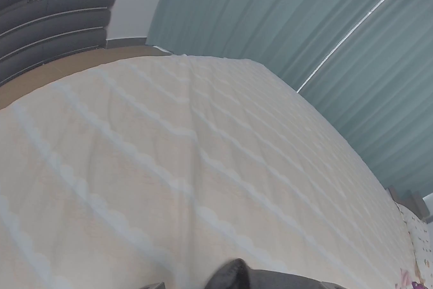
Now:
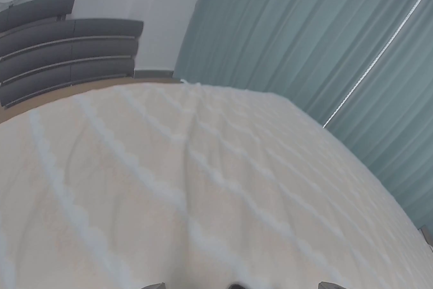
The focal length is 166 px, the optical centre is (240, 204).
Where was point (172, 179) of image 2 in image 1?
[186, 126]
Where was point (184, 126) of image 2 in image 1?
[184, 92]
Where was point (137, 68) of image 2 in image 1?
[109, 38]
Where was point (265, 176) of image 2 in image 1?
[245, 127]
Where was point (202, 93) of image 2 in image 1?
[189, 64]
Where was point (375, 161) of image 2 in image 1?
[345, 125]
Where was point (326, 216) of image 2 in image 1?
[291, 156]
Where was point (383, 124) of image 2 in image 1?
[354, 90]
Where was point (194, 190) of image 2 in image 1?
[201, 133]
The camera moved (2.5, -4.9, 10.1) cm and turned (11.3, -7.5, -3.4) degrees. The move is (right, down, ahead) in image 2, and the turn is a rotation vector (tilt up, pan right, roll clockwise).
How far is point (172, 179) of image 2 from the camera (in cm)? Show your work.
Same point in image 1: (186, 126)
Lens distortion: too large to triangulate
Estimated depth: about 16.1 cm
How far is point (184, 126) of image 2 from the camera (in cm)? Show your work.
Same point in image 1: (184, 92)
Lens distortion: too large to triangulate
Estimated depth: about 22.8 cm
